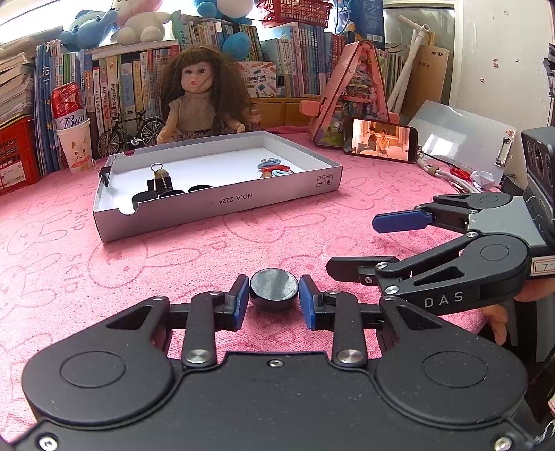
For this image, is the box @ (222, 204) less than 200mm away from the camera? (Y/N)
N
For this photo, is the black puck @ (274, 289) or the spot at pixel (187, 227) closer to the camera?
the black puck @ (274, 289)
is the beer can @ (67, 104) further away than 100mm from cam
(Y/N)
Y
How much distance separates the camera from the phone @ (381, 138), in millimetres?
~491mm
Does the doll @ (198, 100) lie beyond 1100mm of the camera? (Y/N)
N
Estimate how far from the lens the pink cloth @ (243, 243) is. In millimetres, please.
~236mm
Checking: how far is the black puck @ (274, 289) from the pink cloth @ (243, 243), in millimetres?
~86mm
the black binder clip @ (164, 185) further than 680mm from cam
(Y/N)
N
